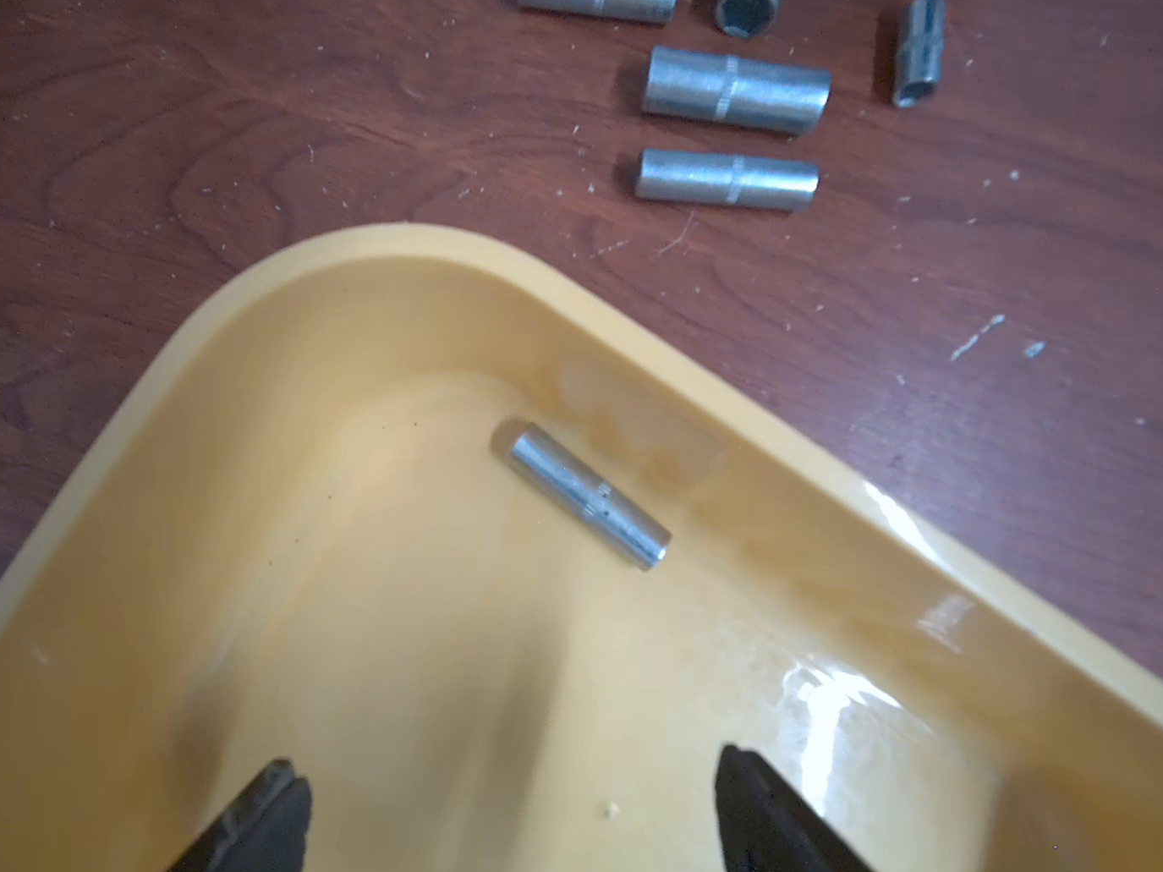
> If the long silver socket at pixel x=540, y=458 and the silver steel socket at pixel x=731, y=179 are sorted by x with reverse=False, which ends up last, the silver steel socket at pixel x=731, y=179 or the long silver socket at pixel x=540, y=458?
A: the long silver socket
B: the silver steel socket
B
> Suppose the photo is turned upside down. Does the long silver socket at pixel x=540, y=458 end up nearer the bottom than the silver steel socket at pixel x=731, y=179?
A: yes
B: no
B
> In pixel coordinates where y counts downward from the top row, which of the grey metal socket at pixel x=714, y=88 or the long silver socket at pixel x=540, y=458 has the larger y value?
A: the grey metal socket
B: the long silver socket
B
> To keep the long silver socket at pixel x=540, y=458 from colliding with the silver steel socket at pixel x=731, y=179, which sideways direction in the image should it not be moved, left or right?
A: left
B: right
B
